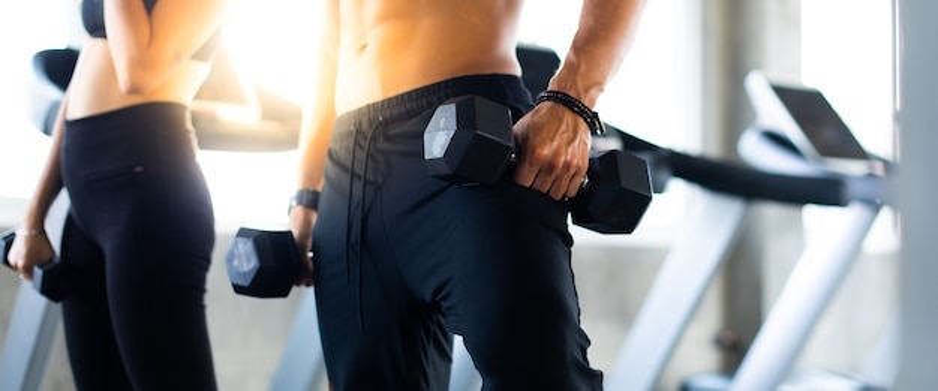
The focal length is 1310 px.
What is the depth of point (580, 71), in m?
1.580
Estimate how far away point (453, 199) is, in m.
1.557
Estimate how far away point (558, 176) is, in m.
1.513
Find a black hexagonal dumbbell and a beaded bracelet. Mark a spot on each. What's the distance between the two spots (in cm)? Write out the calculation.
Black hexagonal dumbbell: at (490, 153), depth ~ 146.1 cm
Beaded bracelet: at (576, 108), depth ~ 155.2 cm
Gap in the image plane ~ 11.7 cm
Depth gap = 155.2 - 146.1 = 9.1 cm
Total distance = sqrt(gap in the image plane**2 + depth gap**2) = sqrt(11.7**2 + 9.1**2) = 14.8 cm
